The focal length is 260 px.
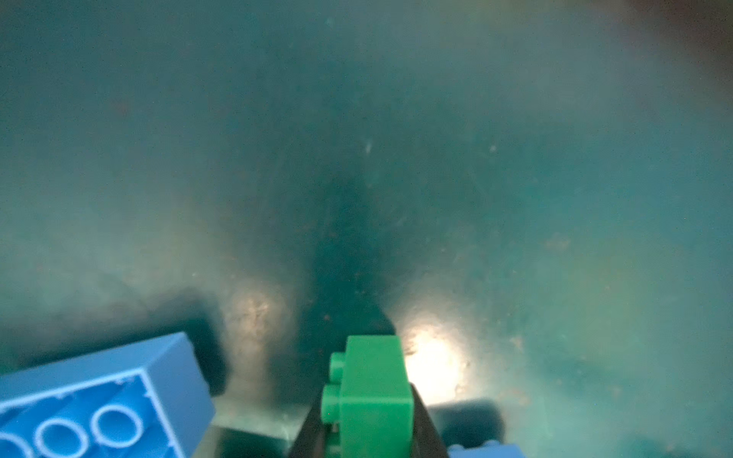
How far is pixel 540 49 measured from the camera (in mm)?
82

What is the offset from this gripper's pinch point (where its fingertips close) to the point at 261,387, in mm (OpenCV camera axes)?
(-37, -1, 5)

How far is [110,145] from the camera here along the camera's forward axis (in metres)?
0.078

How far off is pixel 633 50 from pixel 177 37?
14.2 centimetres

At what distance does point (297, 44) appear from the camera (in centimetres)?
7.7

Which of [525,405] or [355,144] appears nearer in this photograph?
[355,144]

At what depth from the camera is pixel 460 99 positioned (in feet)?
0.272

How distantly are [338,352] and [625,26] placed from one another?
14.0 centimetres

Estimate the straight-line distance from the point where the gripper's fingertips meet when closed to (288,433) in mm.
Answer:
36

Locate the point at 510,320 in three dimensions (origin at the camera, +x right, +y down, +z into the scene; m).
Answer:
(0.059, 0.026, 0.101)

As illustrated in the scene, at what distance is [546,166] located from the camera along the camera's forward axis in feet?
0.294

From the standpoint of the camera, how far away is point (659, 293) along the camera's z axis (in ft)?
0.339

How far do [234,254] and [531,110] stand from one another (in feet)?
0.360

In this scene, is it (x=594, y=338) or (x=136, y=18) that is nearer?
(x=136, y=18)

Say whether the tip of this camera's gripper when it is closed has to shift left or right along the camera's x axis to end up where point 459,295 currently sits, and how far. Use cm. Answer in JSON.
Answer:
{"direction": "right", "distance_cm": 3.8}

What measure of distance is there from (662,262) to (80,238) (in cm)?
21.1

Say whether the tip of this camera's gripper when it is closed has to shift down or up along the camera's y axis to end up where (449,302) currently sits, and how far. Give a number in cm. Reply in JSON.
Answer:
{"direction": "up", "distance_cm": 3.2}

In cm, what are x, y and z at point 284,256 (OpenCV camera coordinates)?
(-2.7, 0.3, 8.9)

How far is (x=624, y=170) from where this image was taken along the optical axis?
9.2 cm

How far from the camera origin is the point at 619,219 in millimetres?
96

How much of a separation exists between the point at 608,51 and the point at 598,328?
0.094 meters

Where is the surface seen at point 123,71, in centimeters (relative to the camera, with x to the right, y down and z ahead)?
(-6.9, -4.8, 7.5)

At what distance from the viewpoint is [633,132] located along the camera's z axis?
0.089 metres

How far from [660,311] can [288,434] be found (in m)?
0.160

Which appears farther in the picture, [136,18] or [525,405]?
[525,405]
